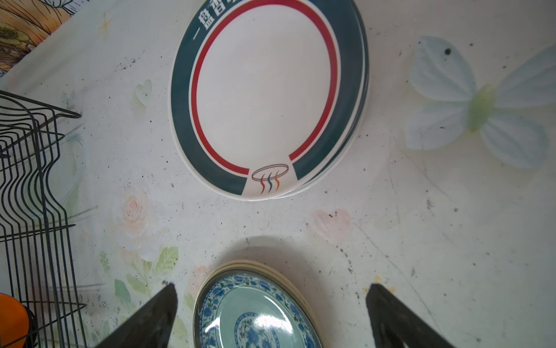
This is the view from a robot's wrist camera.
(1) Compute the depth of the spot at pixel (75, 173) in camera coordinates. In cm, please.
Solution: 34.2
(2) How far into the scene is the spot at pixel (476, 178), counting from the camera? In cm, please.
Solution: 14.6
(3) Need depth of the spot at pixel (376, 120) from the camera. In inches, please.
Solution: 6.6
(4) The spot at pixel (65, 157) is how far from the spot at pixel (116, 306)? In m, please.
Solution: 0.263
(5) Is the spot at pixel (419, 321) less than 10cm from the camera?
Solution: Yes
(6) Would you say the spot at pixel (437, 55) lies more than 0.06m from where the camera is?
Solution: Yes
